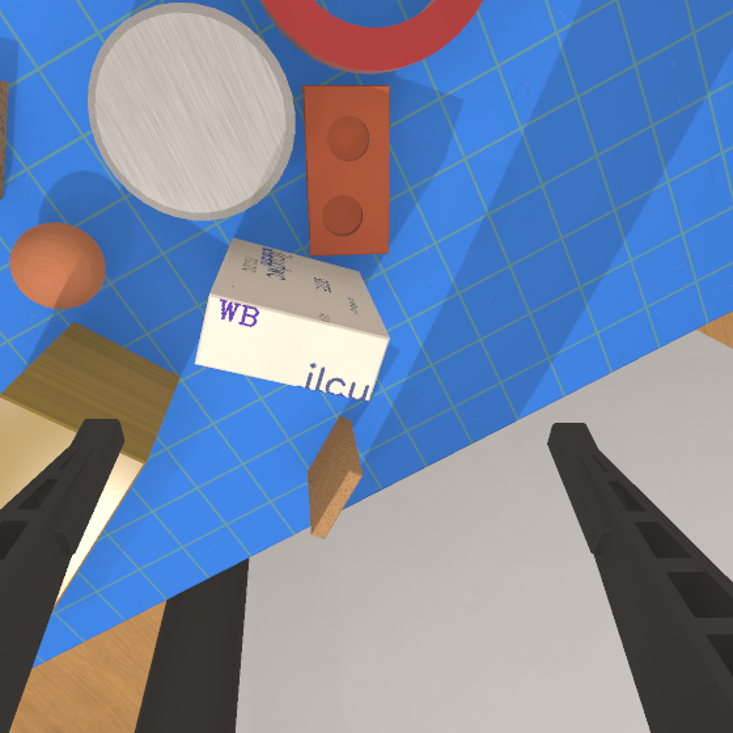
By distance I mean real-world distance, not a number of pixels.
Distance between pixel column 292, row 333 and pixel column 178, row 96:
11.4cm
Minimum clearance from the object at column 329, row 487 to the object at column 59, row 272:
14.3cm
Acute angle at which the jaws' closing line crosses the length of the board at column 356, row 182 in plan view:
88 deg
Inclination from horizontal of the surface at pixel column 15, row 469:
0 deg
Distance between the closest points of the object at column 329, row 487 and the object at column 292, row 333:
5.9cm
